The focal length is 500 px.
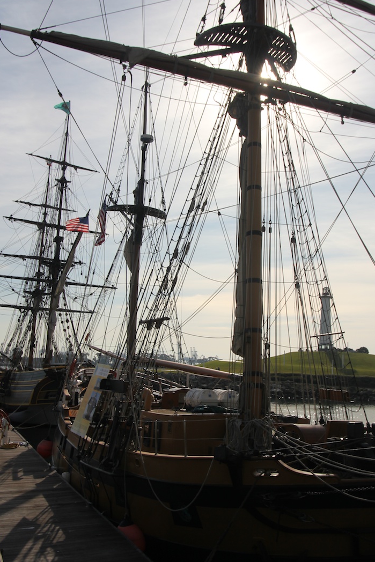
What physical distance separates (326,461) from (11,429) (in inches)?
681

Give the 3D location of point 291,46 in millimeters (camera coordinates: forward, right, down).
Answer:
(13675, 2886, -6542)

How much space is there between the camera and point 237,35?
13562mm

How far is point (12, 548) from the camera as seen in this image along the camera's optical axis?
8.62m

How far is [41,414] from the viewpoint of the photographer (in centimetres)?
3159

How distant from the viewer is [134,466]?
1059 cm

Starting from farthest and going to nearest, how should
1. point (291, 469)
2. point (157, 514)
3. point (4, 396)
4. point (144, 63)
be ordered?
point (4, 396), point (144, 63), point (157, 514), point (291, 469)

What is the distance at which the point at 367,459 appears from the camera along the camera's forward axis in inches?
316

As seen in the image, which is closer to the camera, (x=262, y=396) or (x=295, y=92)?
(x=262, y=396)

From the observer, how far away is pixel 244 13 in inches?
557

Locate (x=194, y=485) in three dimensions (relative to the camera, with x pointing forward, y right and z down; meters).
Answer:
(9.04, 0.13, 3.66)

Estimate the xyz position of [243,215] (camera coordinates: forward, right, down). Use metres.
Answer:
(12.02, 1.35, -1.59)

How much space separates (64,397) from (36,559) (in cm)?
1232

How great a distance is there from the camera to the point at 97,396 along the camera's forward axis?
1305cm

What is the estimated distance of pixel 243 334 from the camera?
1095cm

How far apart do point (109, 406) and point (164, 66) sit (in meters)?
8.82

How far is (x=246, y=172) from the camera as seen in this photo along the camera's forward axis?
11.6 meters

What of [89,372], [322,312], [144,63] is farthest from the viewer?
[89,372]

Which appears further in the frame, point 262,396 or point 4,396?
point 4,396

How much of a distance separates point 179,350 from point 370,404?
134ft

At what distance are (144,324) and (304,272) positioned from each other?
505 cm

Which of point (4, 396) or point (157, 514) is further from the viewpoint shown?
point (4, 396)

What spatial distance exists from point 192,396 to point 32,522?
18.0 feet
